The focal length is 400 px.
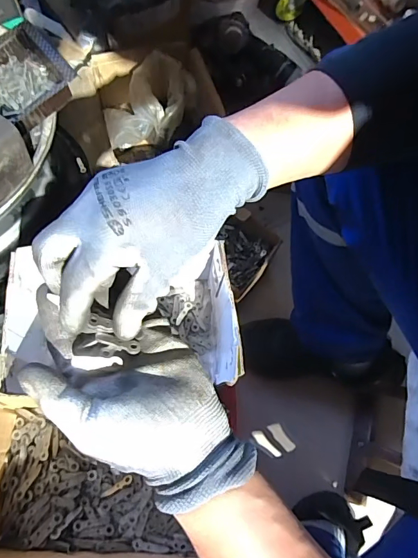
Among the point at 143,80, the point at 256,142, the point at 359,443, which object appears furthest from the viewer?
the point at 143,80

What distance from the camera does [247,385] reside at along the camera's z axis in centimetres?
71.9

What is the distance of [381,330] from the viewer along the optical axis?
572mm

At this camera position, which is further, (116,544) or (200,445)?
(116,544)

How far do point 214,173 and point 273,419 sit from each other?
0.560 meters

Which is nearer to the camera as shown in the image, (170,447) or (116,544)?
(170,447)

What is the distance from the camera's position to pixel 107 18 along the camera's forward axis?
32.05 inches

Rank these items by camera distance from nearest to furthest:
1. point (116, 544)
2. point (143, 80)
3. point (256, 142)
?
1. point (256, 142)
2. point (116, 544)
3. point (143, 80)

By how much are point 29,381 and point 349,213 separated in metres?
0.330

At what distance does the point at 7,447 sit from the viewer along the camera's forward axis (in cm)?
35.9

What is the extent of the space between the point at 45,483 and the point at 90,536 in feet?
0.200

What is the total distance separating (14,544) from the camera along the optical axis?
1.091ft

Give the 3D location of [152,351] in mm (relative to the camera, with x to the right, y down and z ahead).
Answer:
(-40, 50, 276)

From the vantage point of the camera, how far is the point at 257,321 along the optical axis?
728 millimetres

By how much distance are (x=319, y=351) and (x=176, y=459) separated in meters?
0.440

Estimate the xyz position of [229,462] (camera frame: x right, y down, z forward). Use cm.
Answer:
(1.2, 10.9, 23.9)

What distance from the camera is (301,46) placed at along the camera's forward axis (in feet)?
3.472

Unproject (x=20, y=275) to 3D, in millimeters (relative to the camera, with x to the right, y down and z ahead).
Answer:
(-181, -3, 379)

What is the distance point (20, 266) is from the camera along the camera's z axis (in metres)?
0.377

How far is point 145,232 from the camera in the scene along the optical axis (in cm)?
23.3

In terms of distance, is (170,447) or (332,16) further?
(332,16)

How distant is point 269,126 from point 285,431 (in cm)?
57.2
